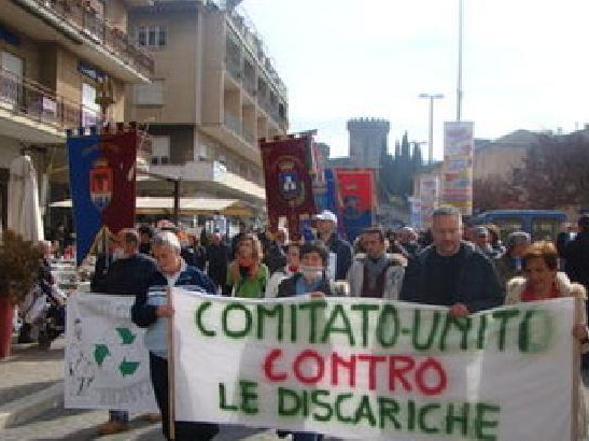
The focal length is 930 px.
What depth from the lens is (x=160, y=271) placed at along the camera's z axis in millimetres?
6346

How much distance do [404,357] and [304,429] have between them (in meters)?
0.80

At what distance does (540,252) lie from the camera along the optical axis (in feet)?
18.7

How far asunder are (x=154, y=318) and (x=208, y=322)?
37cm

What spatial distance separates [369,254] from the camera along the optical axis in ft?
27.9

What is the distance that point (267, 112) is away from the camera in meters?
73.5

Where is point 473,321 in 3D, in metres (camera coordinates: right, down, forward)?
(1.10, 0.62, 5.71)

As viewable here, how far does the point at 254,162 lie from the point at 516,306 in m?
67.9

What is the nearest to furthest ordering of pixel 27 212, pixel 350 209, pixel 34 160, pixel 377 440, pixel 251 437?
1. pixel 377 440
2. pixel 251 437
3. pixel 27 212
4. pixel 350 209
5. pixel 34 160

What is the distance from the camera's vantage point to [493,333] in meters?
5.68

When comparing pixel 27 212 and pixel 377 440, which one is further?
pixel 27 212

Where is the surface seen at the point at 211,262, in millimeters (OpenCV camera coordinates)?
(-1601, 822, 17954)

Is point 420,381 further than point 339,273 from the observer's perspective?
No

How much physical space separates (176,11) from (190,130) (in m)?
6.61

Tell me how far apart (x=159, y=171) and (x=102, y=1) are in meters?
14.0

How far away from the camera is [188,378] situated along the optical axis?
6115 millimetres

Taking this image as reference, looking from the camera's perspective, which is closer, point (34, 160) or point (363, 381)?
point (363, 381)

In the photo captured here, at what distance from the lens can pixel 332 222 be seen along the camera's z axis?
10736 mm

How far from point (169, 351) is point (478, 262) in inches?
81.6

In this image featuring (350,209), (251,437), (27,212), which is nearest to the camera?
(251,437)

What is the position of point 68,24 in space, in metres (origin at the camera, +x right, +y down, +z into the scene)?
(-6.92, -6.01, 28.52)

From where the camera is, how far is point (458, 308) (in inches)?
221

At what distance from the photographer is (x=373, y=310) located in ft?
19.6
